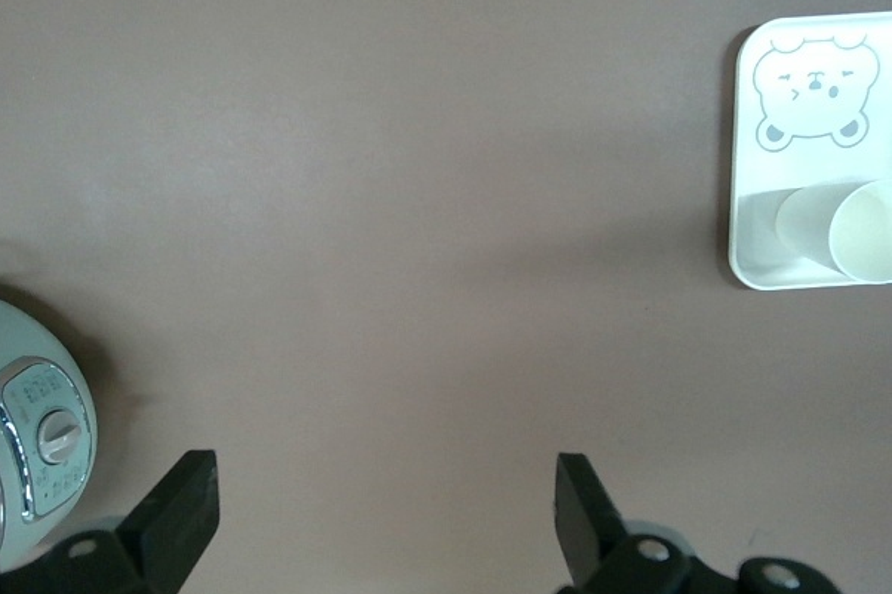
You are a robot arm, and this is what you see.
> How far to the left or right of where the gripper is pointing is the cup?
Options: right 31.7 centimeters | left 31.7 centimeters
right 31.7 centimeters
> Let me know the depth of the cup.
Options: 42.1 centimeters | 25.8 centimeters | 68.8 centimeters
42.1 centimeters
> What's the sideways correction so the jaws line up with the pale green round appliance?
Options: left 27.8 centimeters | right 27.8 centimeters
left 27.8 centimeters
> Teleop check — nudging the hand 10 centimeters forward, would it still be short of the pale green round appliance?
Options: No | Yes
Yes
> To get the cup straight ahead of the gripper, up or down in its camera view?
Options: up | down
up
